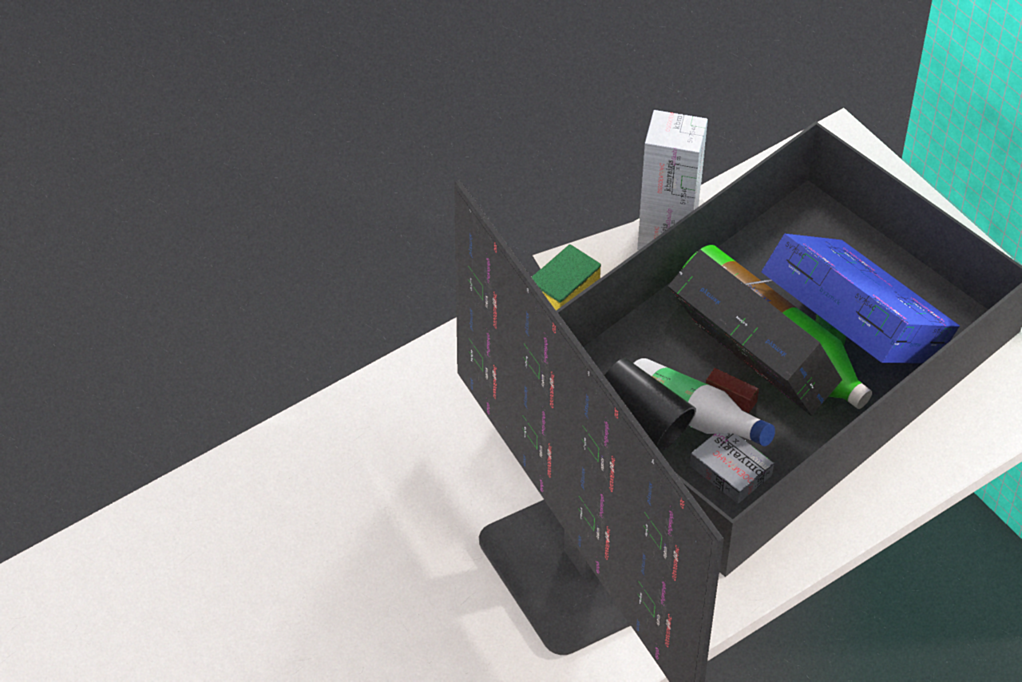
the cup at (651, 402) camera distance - 3.12m
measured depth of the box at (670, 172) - 3.33m
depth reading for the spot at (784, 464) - 3.22m
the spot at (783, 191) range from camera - 3.51m
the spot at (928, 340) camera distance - 3.26m
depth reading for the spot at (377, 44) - 4.87m
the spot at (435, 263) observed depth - 4.50m
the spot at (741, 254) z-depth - 3.46m
